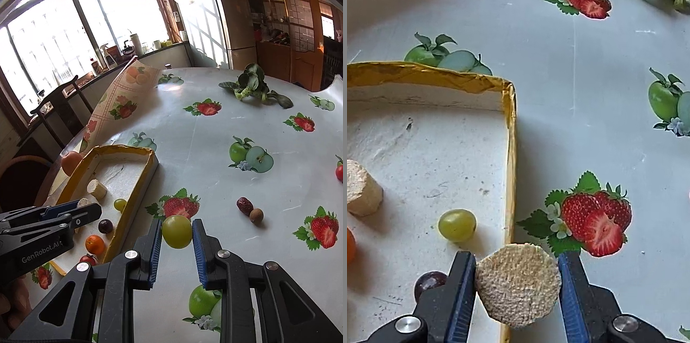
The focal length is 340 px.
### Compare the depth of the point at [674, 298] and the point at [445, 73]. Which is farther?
the point at [445, 73]

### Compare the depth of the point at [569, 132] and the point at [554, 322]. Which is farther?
the point at [569, 132]

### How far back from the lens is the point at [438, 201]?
25 cm

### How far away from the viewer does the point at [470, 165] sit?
27 cm

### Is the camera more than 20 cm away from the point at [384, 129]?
yes

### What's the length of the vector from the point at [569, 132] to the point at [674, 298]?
17 cm

